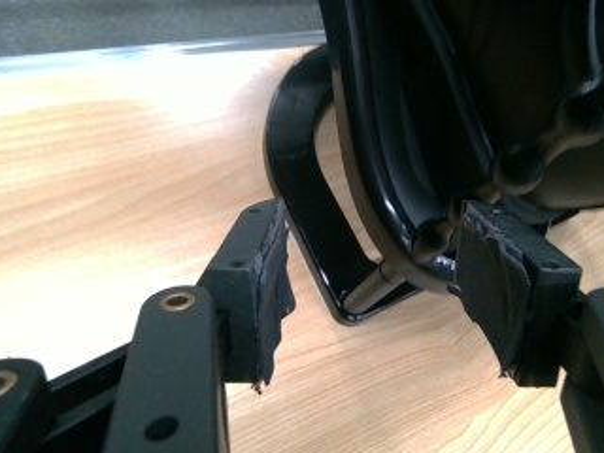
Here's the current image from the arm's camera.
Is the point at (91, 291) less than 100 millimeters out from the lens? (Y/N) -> N
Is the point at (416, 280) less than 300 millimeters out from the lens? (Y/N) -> Y
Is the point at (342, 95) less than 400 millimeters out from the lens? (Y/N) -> Y
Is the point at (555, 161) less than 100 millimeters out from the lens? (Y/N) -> N
